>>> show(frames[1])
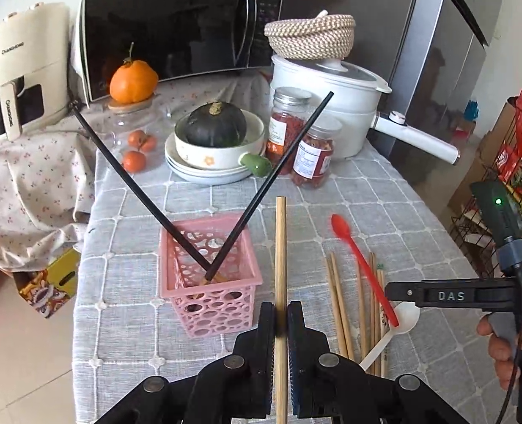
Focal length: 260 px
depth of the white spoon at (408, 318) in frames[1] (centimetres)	26.8
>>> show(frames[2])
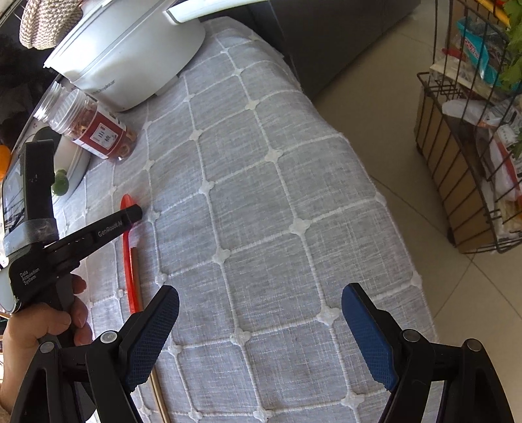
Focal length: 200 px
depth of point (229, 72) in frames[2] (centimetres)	26.5
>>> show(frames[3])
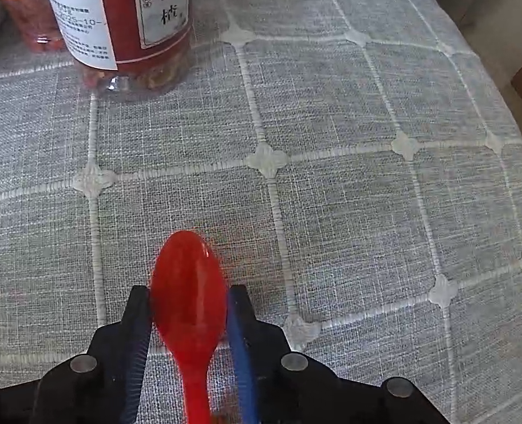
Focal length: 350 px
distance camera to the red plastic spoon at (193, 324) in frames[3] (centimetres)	11.2
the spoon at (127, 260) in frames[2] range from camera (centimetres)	22.3
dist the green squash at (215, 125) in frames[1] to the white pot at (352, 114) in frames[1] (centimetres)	24.6
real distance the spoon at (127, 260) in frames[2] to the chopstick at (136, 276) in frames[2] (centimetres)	1.9
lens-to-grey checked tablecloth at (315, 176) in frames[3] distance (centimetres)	14.6
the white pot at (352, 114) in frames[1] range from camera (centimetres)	43.5
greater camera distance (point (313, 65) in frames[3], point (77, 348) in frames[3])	point (313, 65) in frames[3]
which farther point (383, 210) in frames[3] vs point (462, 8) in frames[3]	point (462, 8) in frames[3]
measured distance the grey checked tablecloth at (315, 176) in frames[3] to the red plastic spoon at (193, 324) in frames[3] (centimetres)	7.7
